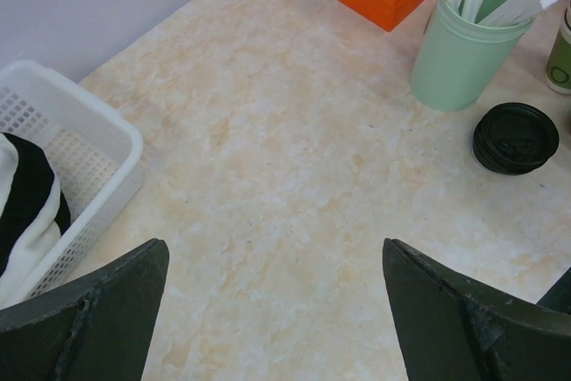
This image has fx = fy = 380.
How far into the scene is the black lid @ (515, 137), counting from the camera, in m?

0.483 m

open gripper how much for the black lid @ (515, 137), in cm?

9.8 cm

